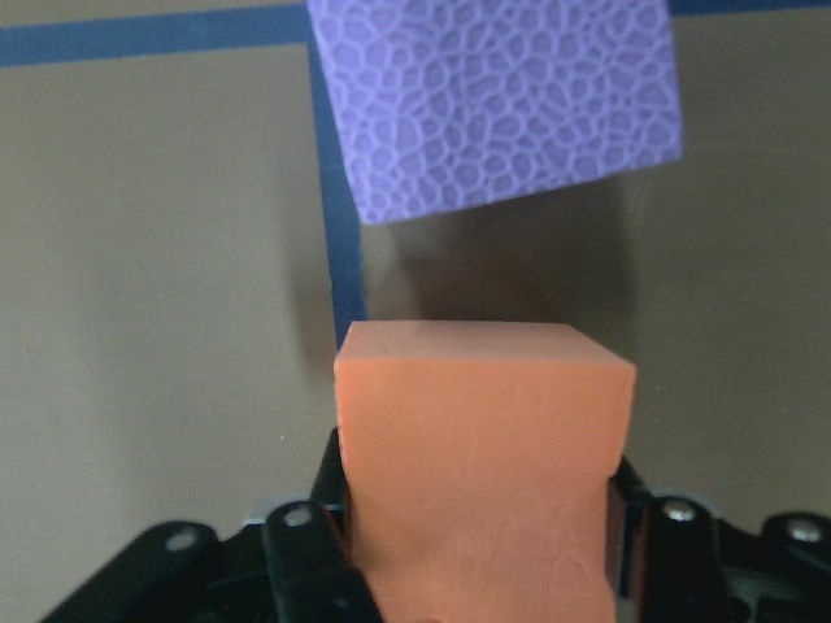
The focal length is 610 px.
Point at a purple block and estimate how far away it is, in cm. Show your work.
Location: (494, 104)
Edges: (333, 113), (675, 64)
Size in the image = sqrt((675 - 333)^2 + (113 - 64)^2) = 345 px
Physical size ≈ 5.8 cm
Depth = focal length * physical size / size in the image = 610 * 5.8 / 345 = 10.3 cm
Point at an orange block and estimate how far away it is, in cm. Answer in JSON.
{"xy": [481, 403], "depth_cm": 12.5}
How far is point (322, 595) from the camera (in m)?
0.08
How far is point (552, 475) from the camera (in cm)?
12.8
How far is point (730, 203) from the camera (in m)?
0.17
